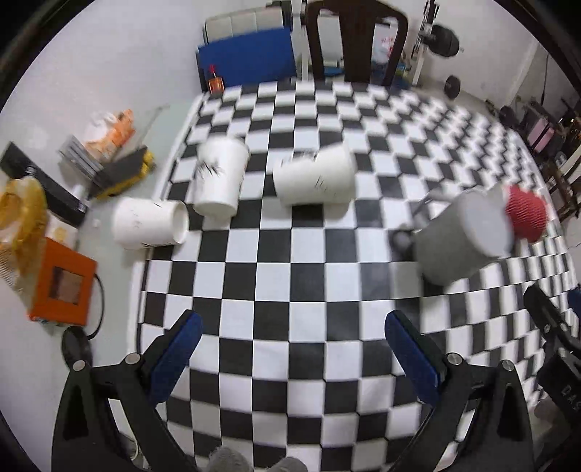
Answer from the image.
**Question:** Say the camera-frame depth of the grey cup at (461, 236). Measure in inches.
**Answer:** 6.7 inches

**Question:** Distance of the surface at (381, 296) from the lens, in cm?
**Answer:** 25.4 centimetres

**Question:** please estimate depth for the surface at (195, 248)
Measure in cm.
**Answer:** 29.1 centimetres

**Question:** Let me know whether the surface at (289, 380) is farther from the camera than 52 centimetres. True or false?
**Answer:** false

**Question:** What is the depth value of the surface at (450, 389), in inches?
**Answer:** 1.9 inches

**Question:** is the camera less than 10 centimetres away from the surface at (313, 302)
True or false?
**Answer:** false

